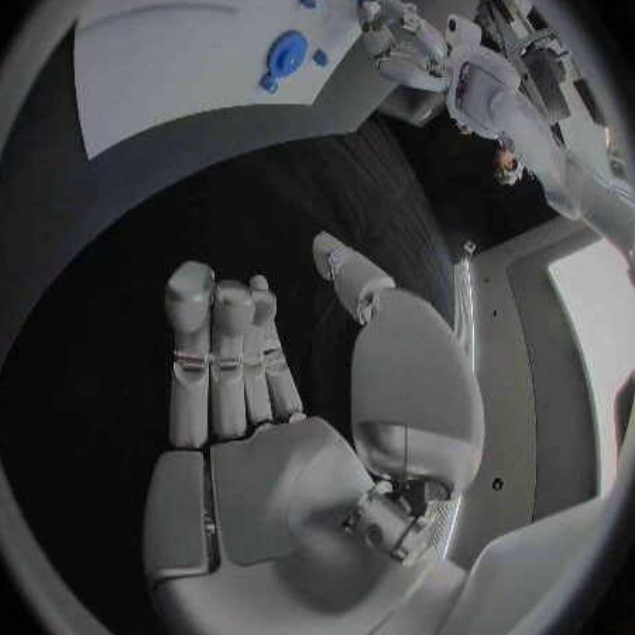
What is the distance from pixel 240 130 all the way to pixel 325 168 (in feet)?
2.868

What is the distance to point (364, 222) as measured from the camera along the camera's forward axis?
3.744ft

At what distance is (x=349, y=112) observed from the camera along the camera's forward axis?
0.461 meters

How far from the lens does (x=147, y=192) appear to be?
17.6cm

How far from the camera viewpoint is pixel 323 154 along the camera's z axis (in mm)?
984

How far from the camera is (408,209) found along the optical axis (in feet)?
5.705

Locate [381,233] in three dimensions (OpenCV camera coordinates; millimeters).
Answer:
(461, -474, 1261)

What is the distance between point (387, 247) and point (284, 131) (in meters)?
1.102

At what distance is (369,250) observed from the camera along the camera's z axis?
1.117m

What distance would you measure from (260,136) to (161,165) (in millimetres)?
203

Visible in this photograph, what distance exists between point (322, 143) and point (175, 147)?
1.109 meters

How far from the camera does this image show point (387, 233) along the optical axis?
1321 mm

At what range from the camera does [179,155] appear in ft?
0.592

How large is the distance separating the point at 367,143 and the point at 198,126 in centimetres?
174.7

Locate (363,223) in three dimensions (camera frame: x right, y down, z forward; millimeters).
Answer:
(294, -472, 1128)

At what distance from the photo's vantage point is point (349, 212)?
41.24 inches

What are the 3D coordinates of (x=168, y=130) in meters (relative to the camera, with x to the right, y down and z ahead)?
(-0.170, -0.174, 0.134)
